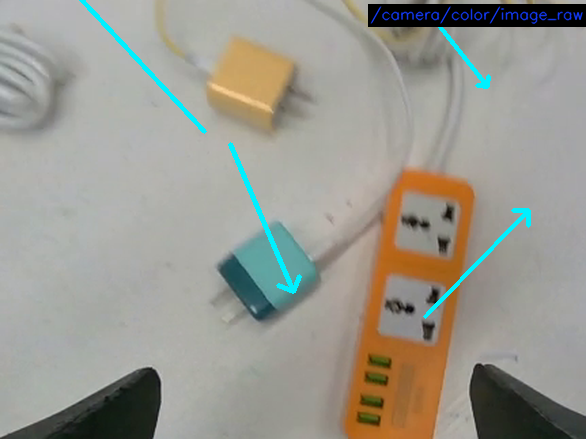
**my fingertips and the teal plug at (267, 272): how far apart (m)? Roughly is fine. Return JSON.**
{"result_m": 0.14}

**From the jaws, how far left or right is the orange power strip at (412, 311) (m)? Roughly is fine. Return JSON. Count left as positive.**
{"left_m": -0.04}

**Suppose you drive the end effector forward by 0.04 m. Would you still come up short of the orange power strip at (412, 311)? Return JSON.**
{"result": true}

